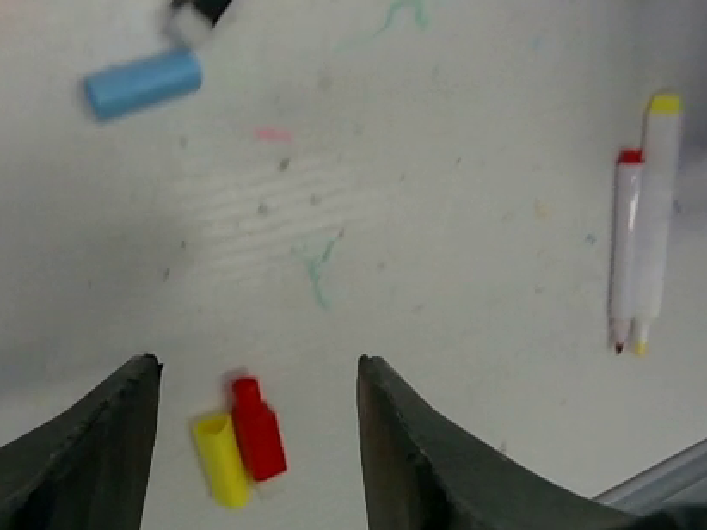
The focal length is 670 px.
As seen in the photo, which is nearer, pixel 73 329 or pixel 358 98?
pixel 73 329

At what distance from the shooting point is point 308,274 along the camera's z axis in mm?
225

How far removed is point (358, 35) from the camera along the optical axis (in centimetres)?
21.5

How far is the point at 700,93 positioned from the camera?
296 millimetres

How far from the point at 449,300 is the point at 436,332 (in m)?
0.013

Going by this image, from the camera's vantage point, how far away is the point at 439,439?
0.335 ft

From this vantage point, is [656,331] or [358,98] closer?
[358,98]

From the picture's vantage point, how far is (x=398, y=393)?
125 mm

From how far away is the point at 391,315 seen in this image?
24.5 centimetres

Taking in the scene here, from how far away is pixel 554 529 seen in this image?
0.222ft

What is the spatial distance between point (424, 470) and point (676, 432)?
0.300 meters

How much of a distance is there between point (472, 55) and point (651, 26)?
0.088m

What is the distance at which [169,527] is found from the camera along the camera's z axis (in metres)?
0.222

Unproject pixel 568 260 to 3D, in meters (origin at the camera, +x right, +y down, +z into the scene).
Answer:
(0.087, -0.002, 0.281)

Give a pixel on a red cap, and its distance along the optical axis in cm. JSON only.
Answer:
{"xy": [257, 429], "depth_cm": 21.5}

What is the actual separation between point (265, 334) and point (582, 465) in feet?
0.577

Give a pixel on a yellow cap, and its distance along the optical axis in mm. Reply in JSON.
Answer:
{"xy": [219, 460], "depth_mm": 216}

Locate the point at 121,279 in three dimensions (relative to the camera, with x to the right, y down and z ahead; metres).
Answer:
(-0.070, 0.004, 0.196)

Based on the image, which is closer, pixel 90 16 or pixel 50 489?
pixel 50 489
